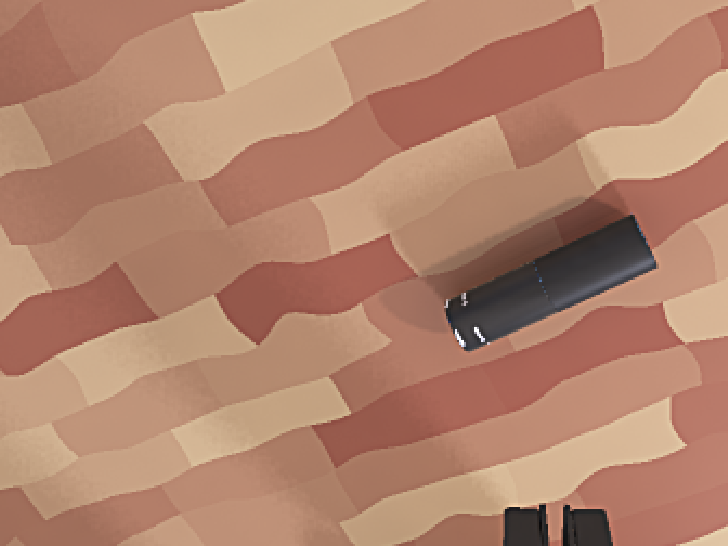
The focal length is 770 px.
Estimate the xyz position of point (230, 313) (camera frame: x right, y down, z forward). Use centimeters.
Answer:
(-4.4, 1.3, 26.7)

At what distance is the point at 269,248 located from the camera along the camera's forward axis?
0.841 ft

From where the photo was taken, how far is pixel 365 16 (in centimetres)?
22.5

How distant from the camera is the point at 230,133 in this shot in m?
0.245

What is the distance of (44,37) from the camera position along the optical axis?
24.5cm

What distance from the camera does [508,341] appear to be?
0.253m

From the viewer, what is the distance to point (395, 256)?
0.250 meters

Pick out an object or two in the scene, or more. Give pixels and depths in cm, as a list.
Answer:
- battery (551, 284): 22.5 cm

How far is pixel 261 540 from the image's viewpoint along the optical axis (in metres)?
0.300

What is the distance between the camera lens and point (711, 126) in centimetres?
21.7
